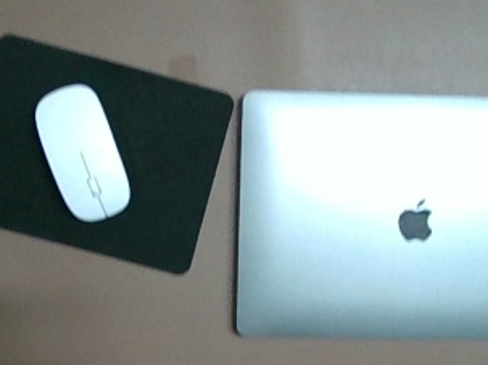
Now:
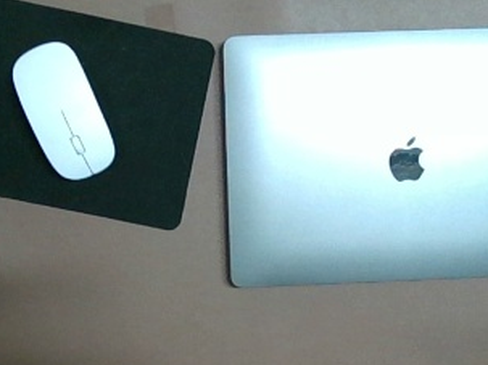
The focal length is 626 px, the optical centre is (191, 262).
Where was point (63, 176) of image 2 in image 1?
[78, 216]
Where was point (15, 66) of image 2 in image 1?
[38, 106]
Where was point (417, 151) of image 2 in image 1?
[426, 213]
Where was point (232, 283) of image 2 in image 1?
[237, 332]
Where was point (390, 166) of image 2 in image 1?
[399, 226]
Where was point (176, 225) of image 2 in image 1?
[185, 271]
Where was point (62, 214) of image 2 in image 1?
[73, 253]
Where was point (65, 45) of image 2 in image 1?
[88, 89]
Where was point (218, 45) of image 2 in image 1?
[237, 98]
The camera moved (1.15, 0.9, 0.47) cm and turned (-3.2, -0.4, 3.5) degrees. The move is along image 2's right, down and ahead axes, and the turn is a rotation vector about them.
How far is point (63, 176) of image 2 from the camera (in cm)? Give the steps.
Same point in image 1: (78, 216)
Lens distortion: small
Without the rotation = (78, 216) rotated by (3.2, 0.4, -3.5) degrees = (78, 188)
Parallax in x = 78 - 63 = 15 px
Pixels from centre = 78 - 191 = -113 px
Depth = (focal length · move right - pixels from centre · move ahead) / parallax = (626 · 1.15 - (-113) · 0.47) / 15 = (719.9 - (-53.11)) / 15 = 773.01 / 15 = 51.5 cm
